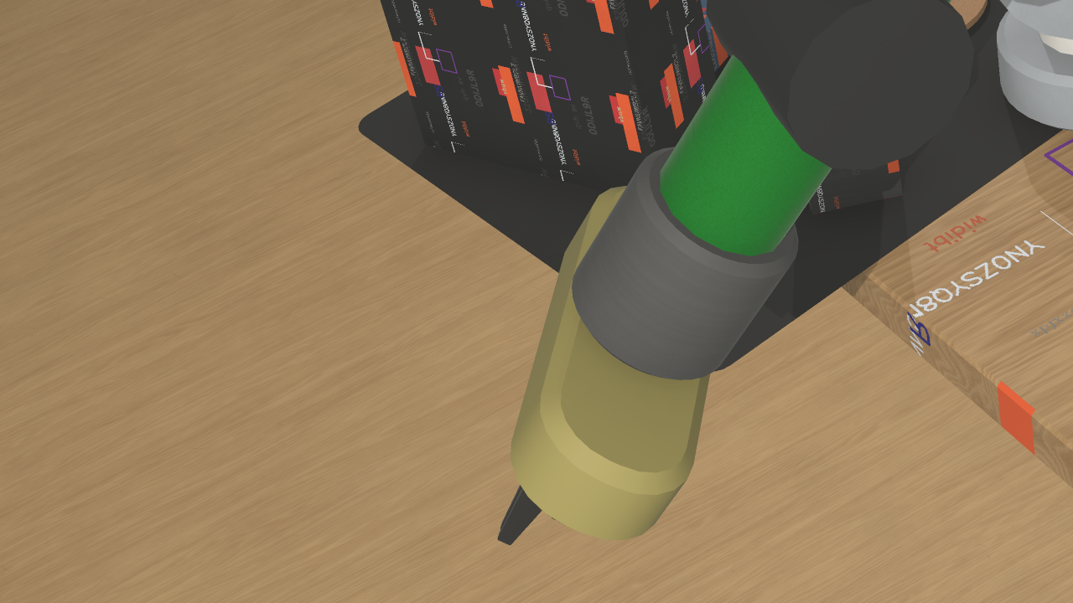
Input: How far is the spot at pixel (339, 40) beyond the spot at pixel (453, 9) as seen from the camera? Use meters. Reply in plain English.
Output: My estimate is 1.54 m.
Input: depth of the spot at pixel (938, 453)
Use meters. Reply in plain English.
Output: 1.93 m, roughly.
Input: does the spot at pixel (484, 37) sit further than 3 m away from the lens
Return a boolean.
Output: False
Input: Is the spot at pixel (62, 545) nearer to the camera than the spot at pixel (392, 78), or the other way round? Reply in plain English.
Output: the spot at pixel (62, 545)
Input: dist the spot at pixel (339, 40) to the spot at pixel (484, 37)? Use meters. Reply in plain English.
Output: I'd say 1.56 m.
